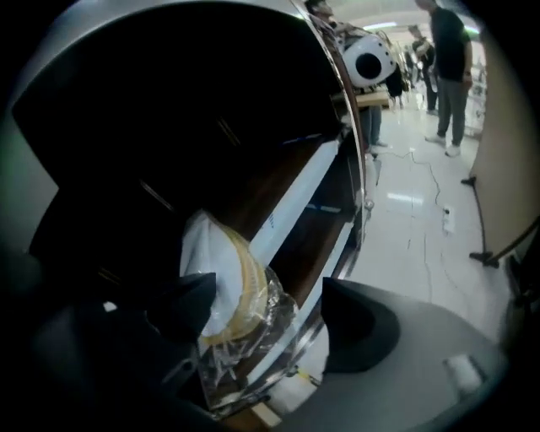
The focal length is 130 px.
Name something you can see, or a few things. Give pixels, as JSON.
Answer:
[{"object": "slipper", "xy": [224, 279]}, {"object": "clear plastic wrap", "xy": [254, 337]}]

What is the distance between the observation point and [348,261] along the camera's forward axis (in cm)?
56.1

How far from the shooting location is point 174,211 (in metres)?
0.39

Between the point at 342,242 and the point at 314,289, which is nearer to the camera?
the point at 314,289

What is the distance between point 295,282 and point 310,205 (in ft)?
1.00

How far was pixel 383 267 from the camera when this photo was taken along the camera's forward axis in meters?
0.53

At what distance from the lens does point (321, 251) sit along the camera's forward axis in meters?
0.38

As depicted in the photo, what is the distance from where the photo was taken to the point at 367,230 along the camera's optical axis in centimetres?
68.6

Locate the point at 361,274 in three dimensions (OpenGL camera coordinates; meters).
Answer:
(0.496, -0.332, -0.572)

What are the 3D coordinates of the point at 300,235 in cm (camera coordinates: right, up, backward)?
(10.9, -7.9, -45.2)

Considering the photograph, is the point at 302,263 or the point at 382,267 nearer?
the point at 302,263

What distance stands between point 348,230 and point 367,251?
0.42 m

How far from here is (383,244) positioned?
23.35 inches

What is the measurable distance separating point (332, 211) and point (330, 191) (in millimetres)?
84

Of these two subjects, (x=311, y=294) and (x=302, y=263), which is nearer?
(x=311, y=294)

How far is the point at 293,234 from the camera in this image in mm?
470

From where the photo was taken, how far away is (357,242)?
0.52 m

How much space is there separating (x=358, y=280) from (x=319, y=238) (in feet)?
1.46
